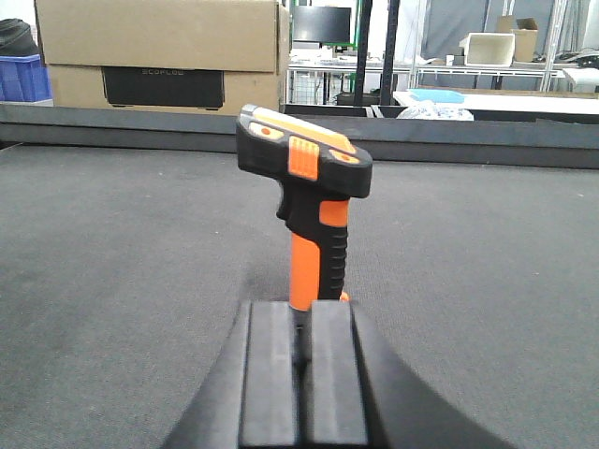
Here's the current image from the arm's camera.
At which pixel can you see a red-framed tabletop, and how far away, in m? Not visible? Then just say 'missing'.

missing

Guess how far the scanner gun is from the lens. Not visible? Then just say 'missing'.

0.334 m

